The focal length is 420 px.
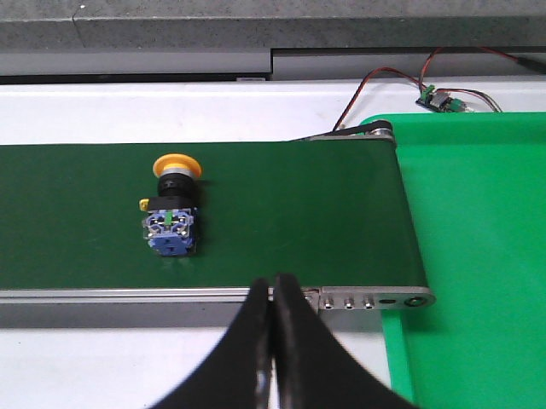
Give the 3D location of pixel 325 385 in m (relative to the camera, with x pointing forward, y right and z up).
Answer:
(0.065, 0.008, -0.029)

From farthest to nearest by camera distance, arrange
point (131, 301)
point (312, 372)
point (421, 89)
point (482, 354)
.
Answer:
1. point (421, 89)
2. point (482, 354)
3. point (131, 301)
4. point (312, 372)

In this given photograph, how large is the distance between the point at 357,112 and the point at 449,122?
108mm

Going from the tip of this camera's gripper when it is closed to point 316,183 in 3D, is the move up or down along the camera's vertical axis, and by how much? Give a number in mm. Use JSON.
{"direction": "up", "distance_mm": 41}

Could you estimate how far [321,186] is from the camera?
1.164 ft

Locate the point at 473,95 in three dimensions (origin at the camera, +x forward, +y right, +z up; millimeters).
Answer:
(523, 250, 122)

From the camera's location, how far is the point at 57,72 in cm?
56.1

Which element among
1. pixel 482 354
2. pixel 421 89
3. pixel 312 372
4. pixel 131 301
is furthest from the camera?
pixel 421 89

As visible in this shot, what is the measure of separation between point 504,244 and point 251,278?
24.2 centimetres

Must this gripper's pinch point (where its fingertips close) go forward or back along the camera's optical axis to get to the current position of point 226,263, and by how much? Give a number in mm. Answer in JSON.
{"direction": "forward", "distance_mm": 195}

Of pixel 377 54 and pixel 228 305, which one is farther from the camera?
pixel 377 54

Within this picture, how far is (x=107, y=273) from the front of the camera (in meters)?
0.308

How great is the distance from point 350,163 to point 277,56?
234mm

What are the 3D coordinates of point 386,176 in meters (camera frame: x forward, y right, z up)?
(0.358, 0.099, 0.015)

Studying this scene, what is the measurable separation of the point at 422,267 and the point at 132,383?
0.235 m

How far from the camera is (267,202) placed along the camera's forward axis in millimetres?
347

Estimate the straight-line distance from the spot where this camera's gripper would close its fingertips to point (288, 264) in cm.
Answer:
19.4

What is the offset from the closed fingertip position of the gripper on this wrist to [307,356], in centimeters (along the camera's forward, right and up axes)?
(-4.3, 0.4, 0.4)

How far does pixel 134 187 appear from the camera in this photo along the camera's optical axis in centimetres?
35.8

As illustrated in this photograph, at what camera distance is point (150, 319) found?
34.9 centimetres

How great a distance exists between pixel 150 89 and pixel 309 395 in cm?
54.2

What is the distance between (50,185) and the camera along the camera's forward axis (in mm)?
363

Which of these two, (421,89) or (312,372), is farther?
(421,89)

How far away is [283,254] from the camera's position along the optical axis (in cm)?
31.5

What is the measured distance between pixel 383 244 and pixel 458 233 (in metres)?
0.120

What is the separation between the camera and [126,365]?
33.3 cm

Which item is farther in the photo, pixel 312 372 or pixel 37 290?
pixel 37 290
